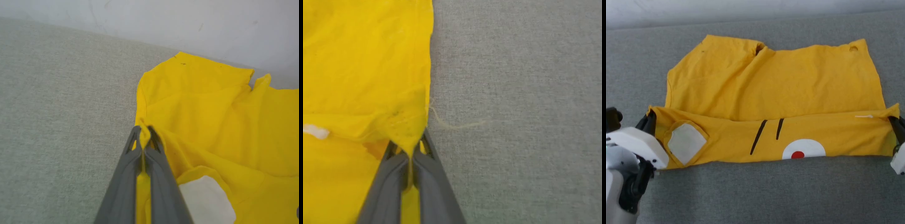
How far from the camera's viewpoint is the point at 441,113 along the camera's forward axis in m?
0.152

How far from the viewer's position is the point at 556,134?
0.504 feet

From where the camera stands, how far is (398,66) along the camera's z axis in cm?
16.3

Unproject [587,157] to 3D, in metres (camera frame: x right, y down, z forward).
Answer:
(0.082, 0.028, 0.148)

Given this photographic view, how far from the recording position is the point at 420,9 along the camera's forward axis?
0.204 m

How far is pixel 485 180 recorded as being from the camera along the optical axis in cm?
13.3

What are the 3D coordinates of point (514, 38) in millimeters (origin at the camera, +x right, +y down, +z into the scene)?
(55, -66, 199)

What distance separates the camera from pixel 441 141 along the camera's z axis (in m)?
0.141

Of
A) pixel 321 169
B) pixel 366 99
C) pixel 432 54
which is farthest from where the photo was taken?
pixel 432 54

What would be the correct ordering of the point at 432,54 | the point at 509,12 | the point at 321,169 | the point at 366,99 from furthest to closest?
the point at 509,12
the point at 432,54
the point at 366,99
the point at 321,169

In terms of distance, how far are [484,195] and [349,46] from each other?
0.521 feet

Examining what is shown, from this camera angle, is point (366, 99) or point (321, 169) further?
point (366, 99)

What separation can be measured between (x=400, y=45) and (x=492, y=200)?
0.136m

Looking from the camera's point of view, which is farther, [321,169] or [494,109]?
[494,109]

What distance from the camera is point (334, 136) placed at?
12.5 centimetres

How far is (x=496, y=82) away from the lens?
0.171 meters

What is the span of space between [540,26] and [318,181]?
0.222 metres

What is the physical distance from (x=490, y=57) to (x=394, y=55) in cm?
8.2

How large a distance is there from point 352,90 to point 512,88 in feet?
0.398

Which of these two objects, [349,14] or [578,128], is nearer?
[578,128]

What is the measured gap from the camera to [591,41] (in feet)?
0.663

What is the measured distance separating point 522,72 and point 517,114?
0.040 m

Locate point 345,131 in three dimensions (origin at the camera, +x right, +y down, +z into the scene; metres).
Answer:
(-0.066, 0.013, 0.123)
